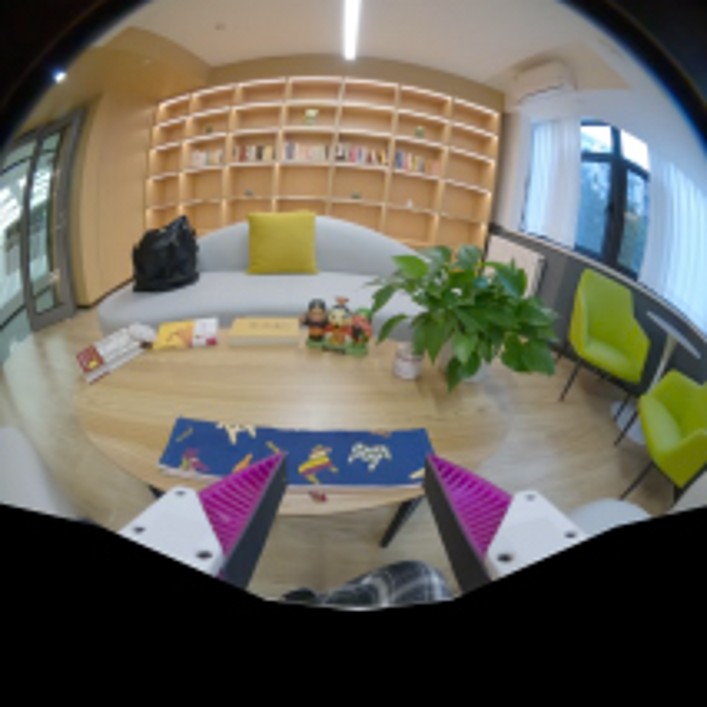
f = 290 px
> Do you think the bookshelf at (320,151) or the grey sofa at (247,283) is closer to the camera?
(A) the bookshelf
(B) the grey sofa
B
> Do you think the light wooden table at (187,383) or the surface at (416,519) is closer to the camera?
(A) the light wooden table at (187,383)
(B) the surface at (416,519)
A
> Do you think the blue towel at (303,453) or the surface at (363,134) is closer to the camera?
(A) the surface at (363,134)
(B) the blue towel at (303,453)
B
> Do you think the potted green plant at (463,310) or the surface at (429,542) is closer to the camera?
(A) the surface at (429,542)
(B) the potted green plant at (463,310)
B
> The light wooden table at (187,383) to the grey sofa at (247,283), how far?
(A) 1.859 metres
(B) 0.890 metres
B
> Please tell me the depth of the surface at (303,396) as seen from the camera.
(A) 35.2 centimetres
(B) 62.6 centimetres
B
